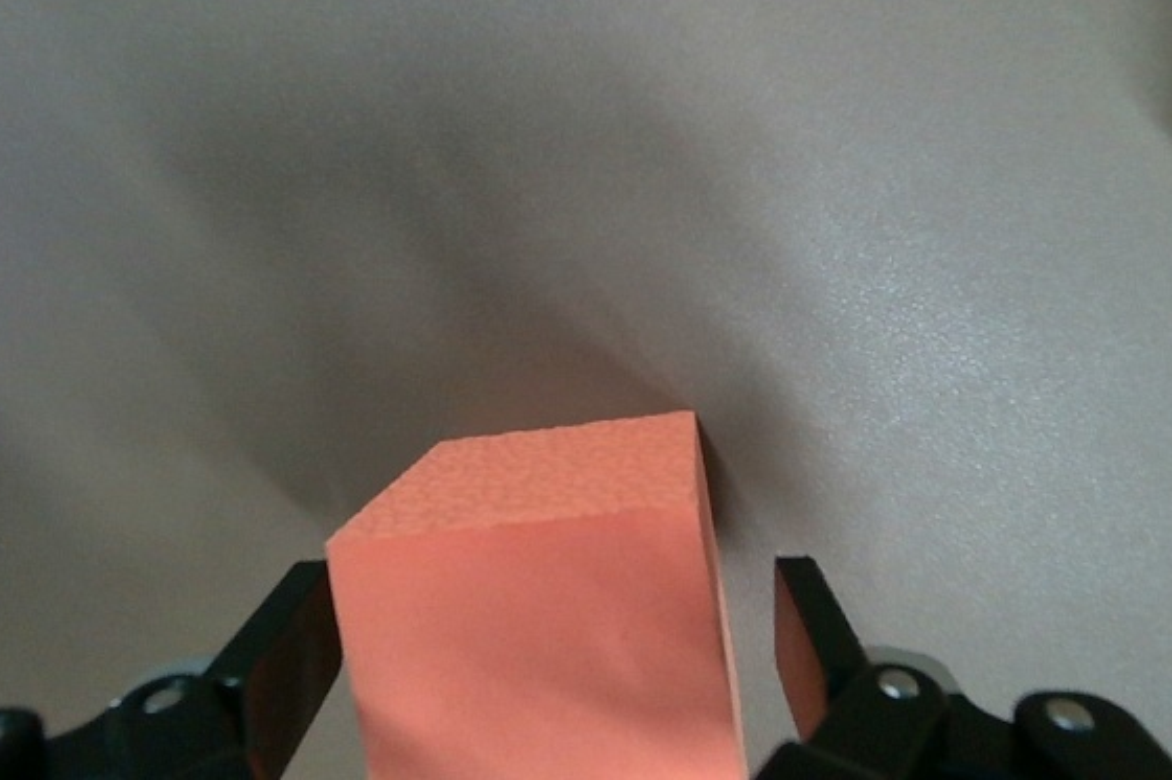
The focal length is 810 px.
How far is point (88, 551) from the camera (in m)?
0.192
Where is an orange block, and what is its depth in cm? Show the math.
Location: (530, 592)
Endpoints: (343, 643), (720, 593)
Size in pixels = √((720 - 343)² + (643 - 593)²) = 380 px
Actual size ≈ 5.6 cm
Distance from the camera = focal length · actual size / size in pixels = 810 · 5.6 / 380 = 11.9 cm
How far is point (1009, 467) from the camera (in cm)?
17.2
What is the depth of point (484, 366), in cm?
18.0
